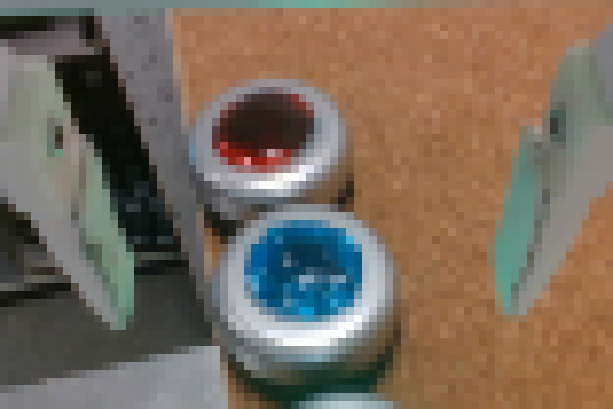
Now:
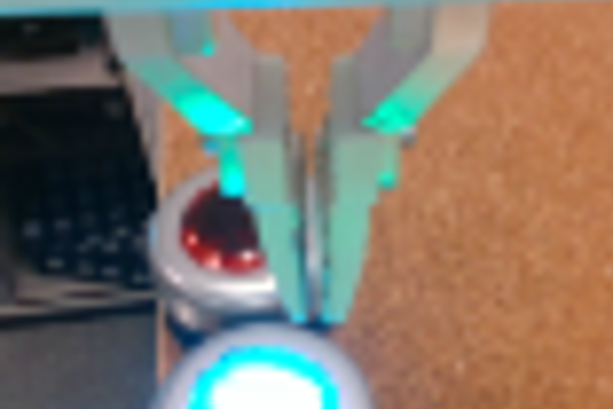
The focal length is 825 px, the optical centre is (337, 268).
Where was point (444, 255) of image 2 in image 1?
[432, 147]
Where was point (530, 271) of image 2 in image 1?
[505, 152]
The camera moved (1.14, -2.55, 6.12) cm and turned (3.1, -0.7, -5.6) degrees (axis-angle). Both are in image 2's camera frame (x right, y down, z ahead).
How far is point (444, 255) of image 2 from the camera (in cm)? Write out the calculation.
Same point in image 1: (432, 147)
Lens distortion: small
With the camera's turn undone = (432, 147) rotated by (-3.1, 0.7, 5.6) degrees = (451, 202)
Shift in y = 202 - 255 = -53 px
Pixels from centre = 202 - 268 = -66 px
Depth = (focal length · move down - pixels from centre · move ahead) / shift = (825 · (-2.55) - (-66) · 6.12) / (-53) = (-2103.75 - (-403.92)) / (-53) = -1699.83 / (-53) = 32.1 cm
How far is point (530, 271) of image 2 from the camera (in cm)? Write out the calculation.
Same point in image 1: (505, 152)
Lens distortion: small
With the camera's turn undone = (505, 152) rotated by (-3.1, 0.7, 5.6) degrees = (523, 214)
Shift in y = 214 - 271 = -57 px
Pixels from centre = 214 - 268 = -54 px
Depth = (focal length · move down - pixels from centre · move ahead) / shift = (825 · (-2.55) - (-54) · 6.12) / (-57) = (-2103.75 - (-330.48)) / (-57) = -1773.27 / (-57) = 31.1 cm
